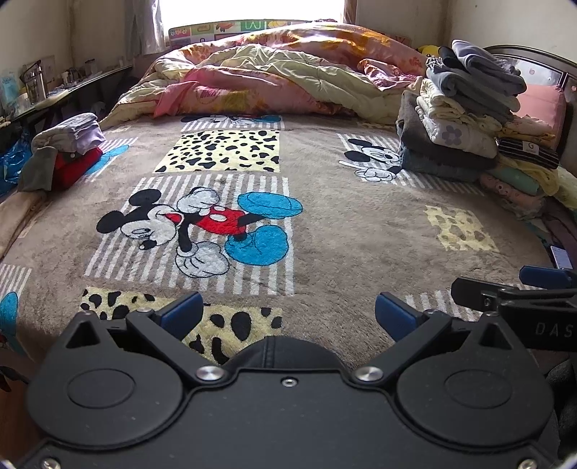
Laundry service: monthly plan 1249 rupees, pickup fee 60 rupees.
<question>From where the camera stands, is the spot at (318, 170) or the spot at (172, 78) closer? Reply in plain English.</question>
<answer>That's the spot at (318, 170).</answer>
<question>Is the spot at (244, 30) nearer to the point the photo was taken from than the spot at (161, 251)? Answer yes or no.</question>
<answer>no</answer>
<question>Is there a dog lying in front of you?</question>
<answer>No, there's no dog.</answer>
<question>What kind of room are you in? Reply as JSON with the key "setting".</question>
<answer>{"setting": "bedroom"}</answer>
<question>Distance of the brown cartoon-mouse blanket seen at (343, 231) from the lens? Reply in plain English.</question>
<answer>The depth is 44.0 centimeters.</answer>
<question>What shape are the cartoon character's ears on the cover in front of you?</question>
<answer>The ears are round.</answer>
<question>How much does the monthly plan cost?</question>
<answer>1249 rupees</answer>
